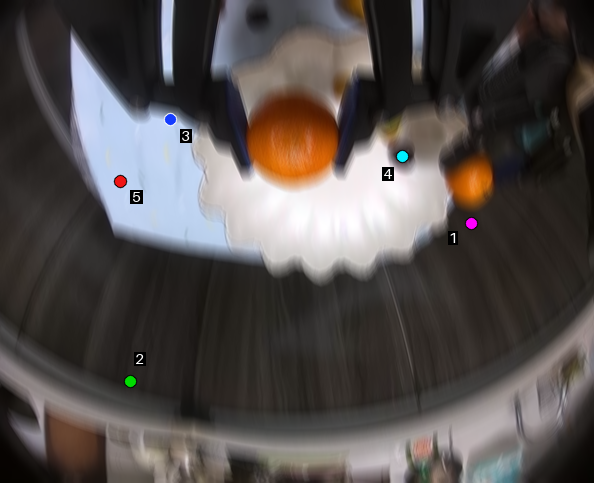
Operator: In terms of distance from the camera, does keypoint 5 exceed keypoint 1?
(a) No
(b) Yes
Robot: a
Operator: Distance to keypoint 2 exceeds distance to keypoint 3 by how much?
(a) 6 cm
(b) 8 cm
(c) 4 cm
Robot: c
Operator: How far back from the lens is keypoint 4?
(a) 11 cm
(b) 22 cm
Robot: b
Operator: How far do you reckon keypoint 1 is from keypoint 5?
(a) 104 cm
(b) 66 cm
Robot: b
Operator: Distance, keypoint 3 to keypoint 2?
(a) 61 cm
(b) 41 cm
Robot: b
